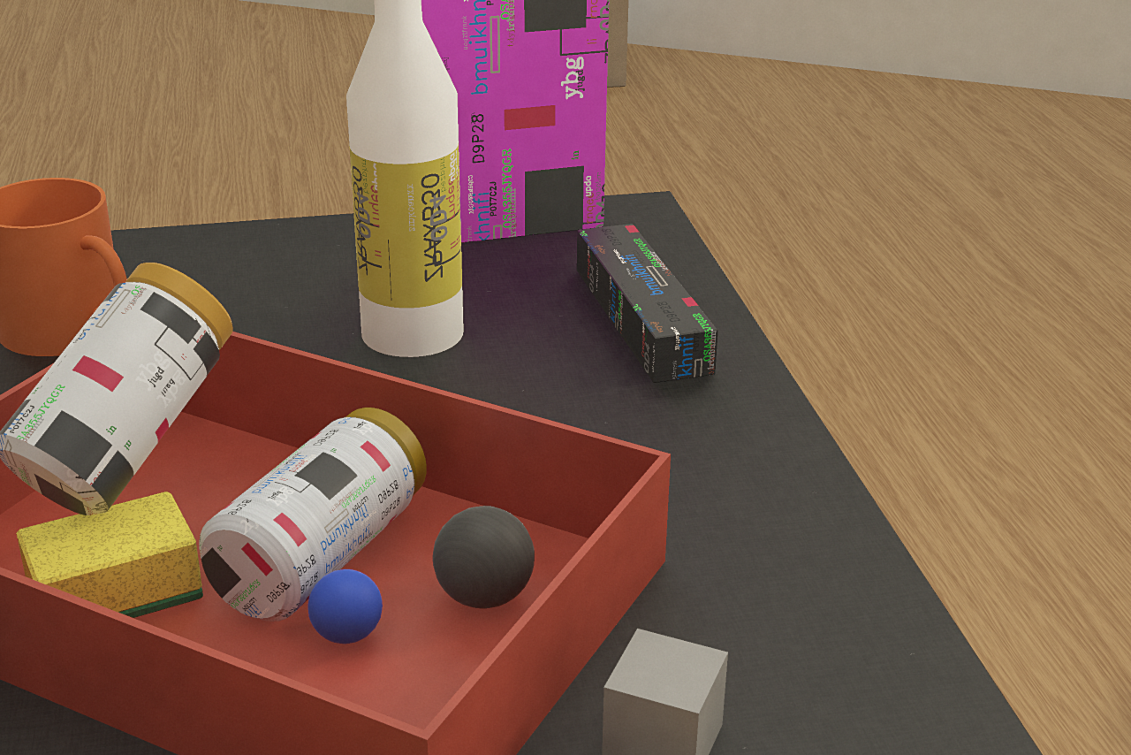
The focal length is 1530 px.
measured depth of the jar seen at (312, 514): 83 centimeters
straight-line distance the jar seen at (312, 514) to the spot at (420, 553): 9 centimeters
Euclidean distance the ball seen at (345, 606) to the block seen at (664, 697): 18 centimeters
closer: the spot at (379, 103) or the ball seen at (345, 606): the ball seen at (345, 606)
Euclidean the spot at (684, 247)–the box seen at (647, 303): 19 centimeters
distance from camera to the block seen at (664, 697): 73 centimeters
